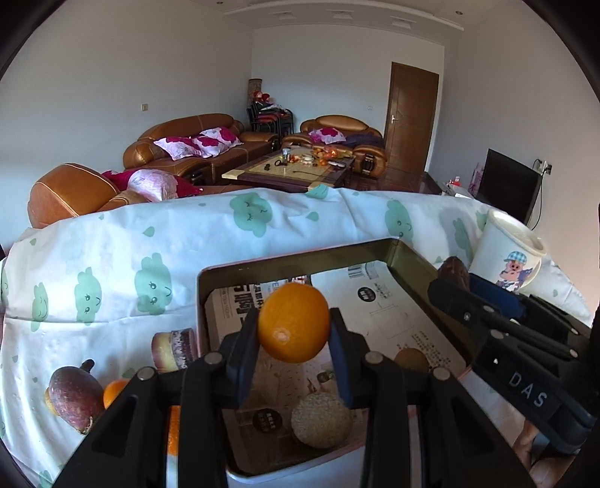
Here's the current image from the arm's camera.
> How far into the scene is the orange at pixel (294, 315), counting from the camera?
98 millimeters, roughly.
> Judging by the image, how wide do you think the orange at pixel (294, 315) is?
Around 33 millimeters across.
